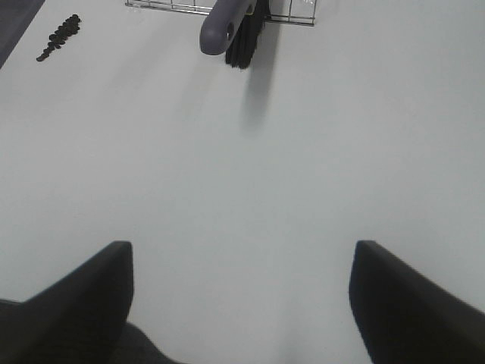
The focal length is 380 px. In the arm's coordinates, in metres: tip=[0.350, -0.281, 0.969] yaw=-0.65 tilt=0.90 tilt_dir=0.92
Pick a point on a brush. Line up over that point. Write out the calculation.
Brush: at (231, 24)
Going straight down, the gripper lands at: (237, 348)
Offset right in the image ≈ -0.007 m
Offset up in the image ≈ 0.276 m
Image right, in the arm's axes = (cos(yaw), sin(yaw)) = (cos(-0.65), sin(-0.65)) = (0.796, -0.605)
Image up, in the arm's axes = (-sin(yaw), cos(yaw)) = (0.605, 0.796)
Move = offset right * image right + offset up * image up = -0.007 * (0.796, -0.605) + 0.276 * (0.605, 0.796) = (0.161, 0.224) m
Goal = tip + move = (0.350, -0.281) + (0.161, 0.224) = (0.511, -0.057) m
Length of the move = sqrt(0.161^2 + 0.224^2) = 0.276 m
Lined up to begin with (within 0.02 m)? 0.276 >= 0.02, so no
